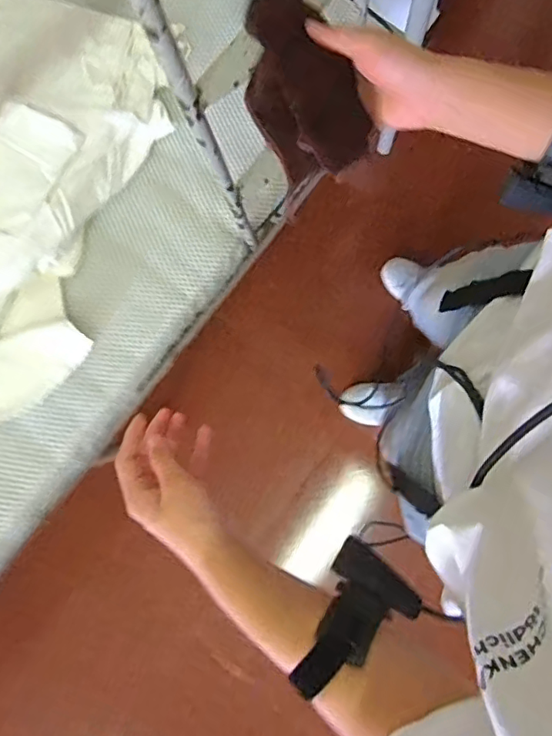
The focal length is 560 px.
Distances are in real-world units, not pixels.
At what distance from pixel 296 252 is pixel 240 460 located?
0.533 meters

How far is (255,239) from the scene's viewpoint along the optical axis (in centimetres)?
93.0

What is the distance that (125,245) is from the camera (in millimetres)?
948

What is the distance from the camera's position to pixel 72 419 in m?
0.949

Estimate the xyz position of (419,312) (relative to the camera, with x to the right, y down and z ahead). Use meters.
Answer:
(0.239, -0.095, 0.905)

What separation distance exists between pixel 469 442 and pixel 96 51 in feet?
2.935

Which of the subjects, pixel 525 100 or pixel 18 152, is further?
pixel 18 152

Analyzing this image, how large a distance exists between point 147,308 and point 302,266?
1.831ft

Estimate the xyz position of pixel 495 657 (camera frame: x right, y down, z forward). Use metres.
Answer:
(0.107, 0.136, 0.286)

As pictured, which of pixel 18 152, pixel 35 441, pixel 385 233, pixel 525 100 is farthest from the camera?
pixel 385 233

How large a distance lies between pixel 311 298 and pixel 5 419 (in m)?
0.766

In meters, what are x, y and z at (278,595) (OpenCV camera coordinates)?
(0.004, 0.155, 0.424)

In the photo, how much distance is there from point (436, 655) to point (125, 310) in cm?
70.2

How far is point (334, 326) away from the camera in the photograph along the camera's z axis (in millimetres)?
1465

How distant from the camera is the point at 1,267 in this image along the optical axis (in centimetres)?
86.5

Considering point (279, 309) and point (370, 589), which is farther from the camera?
point (279, 309)

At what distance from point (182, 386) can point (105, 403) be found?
1.483 ft

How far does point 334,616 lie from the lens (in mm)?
425

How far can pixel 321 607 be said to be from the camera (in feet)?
1.406

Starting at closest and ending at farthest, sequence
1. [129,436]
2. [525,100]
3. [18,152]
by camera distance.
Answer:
1. [525,100]
2. [129,436]
3. [18,152]

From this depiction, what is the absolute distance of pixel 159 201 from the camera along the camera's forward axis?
0.926 meters

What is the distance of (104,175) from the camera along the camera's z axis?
900 millimetres

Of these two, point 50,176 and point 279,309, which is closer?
point 50,176
